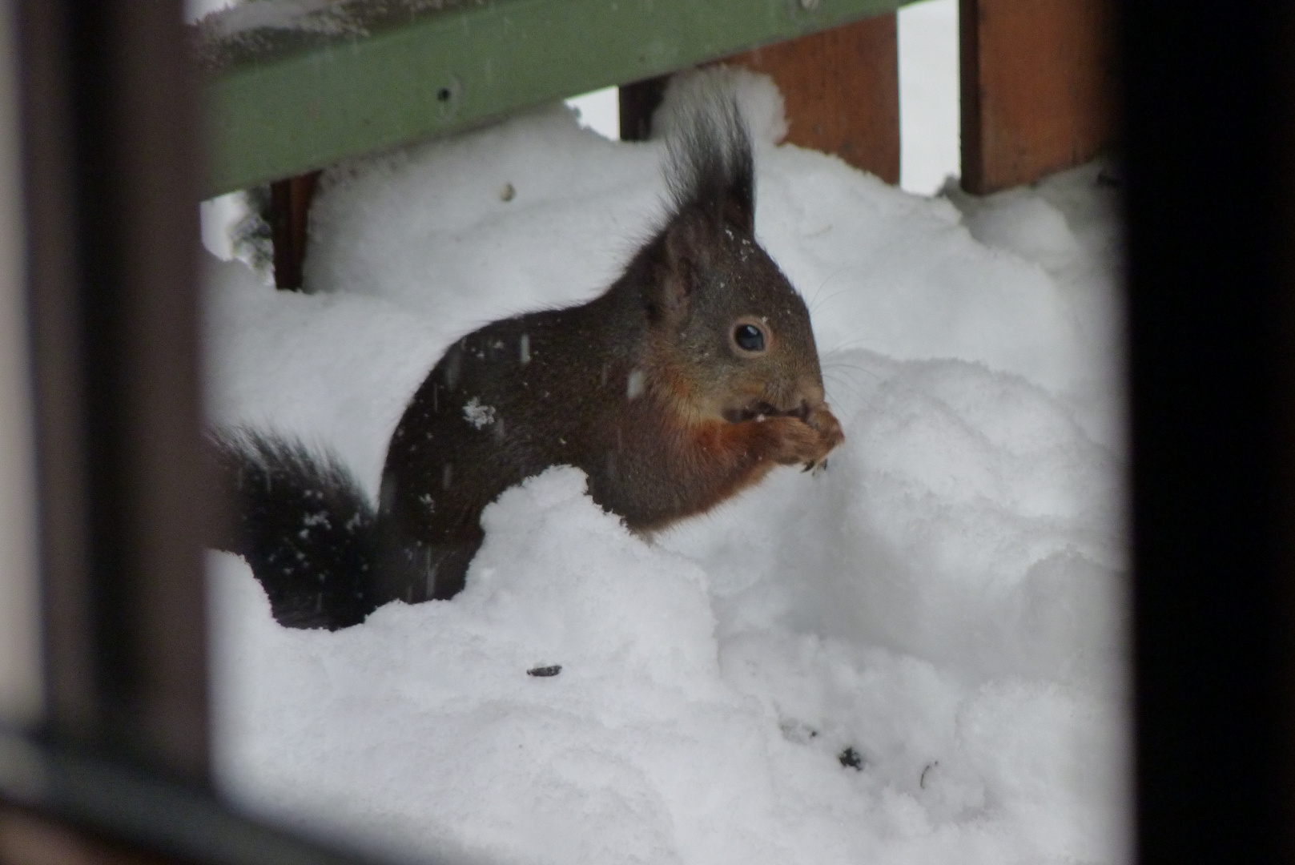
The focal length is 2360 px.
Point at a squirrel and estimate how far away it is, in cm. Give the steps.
Position in the image: (560, 399)
Edge pixels: (259, 575), (787, 285)
Size in the image = √((787 - 259)² + (575 - 285)²) = 602 px
Real size ≈ 21.0 cm
Distance from the camera = focal length · real size / size in the image = 2360 · 21.0 / 602 = 82.3 cm
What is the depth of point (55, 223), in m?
0.425
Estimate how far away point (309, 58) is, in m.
0.849
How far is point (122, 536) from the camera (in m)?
0.434
